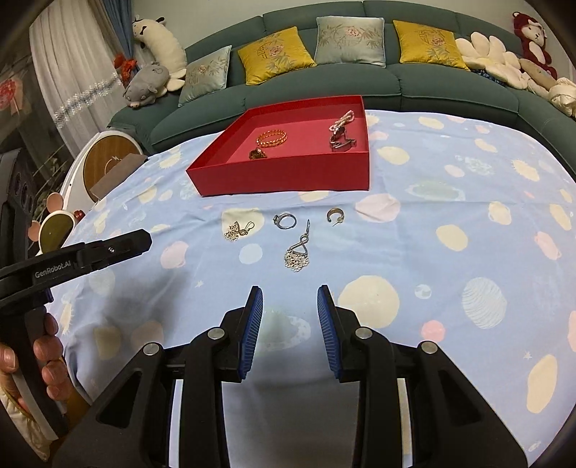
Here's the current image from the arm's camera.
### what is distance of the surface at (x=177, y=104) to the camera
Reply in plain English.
Roughly 49.8 inches.

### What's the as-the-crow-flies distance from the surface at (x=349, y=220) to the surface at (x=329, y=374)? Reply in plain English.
Around 5.6 inches, point to point.

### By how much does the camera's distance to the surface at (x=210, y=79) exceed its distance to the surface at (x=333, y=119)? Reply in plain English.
28.3 inches more distance.

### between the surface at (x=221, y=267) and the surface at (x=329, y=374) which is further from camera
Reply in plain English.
The surface at (x=221, y=267) sits farther back.

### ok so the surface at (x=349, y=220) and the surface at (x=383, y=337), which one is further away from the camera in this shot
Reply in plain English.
That would be the surface at (x=349, y=220).

